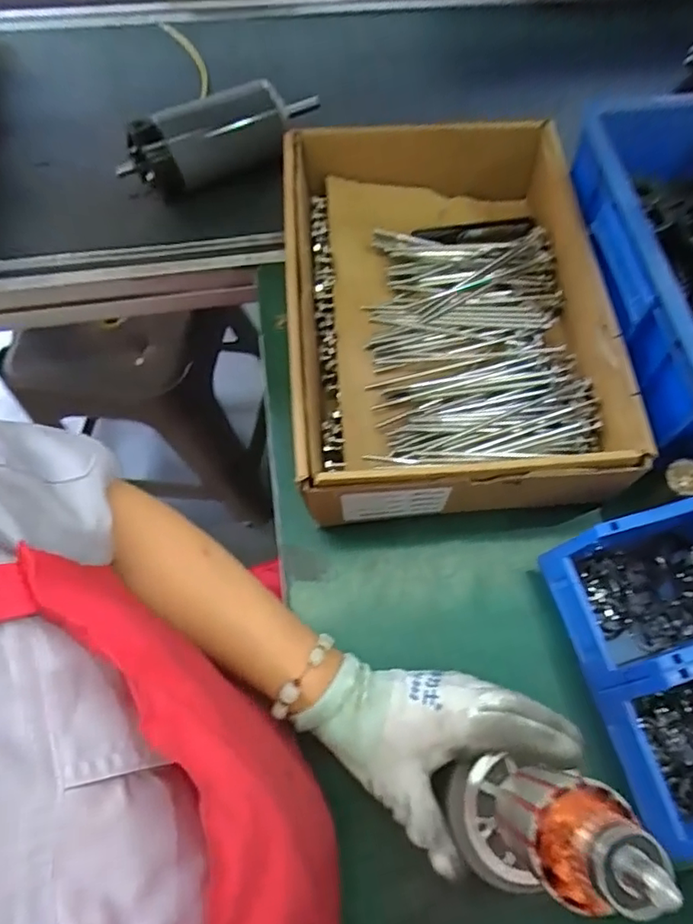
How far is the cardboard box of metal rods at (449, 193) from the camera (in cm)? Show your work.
Edge pixels: (469, 123), (469, 511)
Physical span ≈ 35.3 cm
Span in the image = 511 − 123 = 388 px
Focal length ≈ 570 px
Distance = focal length × physical span ÷ span in the image = 570 × 35.3 ÷ 388 = 51.9 cm
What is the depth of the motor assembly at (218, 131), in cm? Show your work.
Edge pixels: (115, 174), (320, 101)
Physical span ≈ 24.4 cm
Span in the image = √((320 − 115)² + (174 − 101)²) = 218 px
Distance = focal length × physical span ÷ span in the image = 570 × 24.4 ÷ 218 = 63.8 cm
